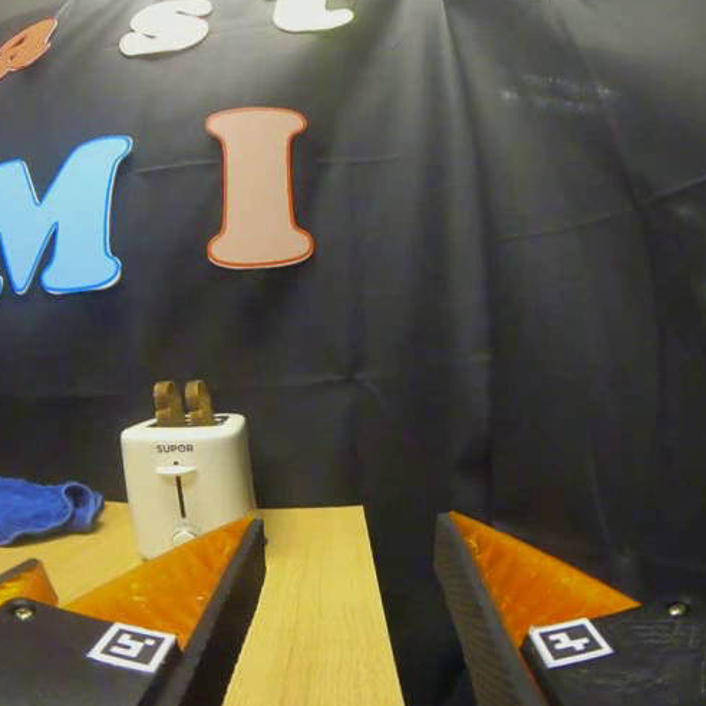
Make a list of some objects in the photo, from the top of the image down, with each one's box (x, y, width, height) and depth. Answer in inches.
1. colorful letter cutout: [205, 108, 109, 160]; 26.9 in
2. white toaster: [121, 380, 134, 180]; 14.7 in

